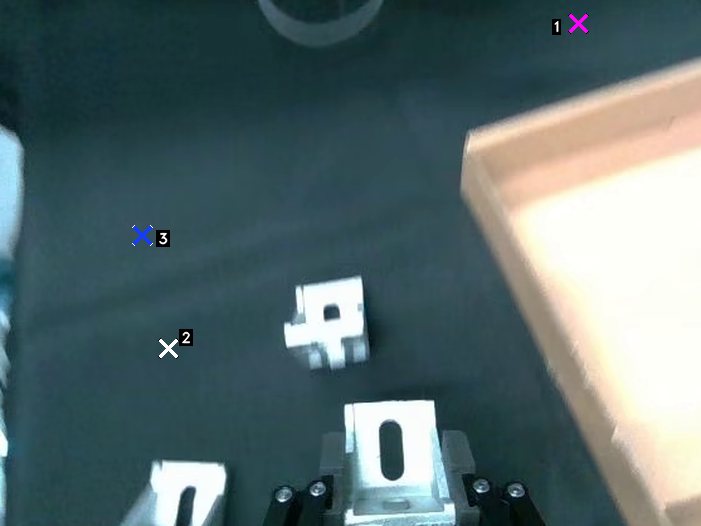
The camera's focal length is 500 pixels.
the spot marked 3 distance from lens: 30 centimeters.
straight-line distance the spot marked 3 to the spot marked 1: 32 centimeters.
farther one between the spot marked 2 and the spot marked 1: The spot marked 1.
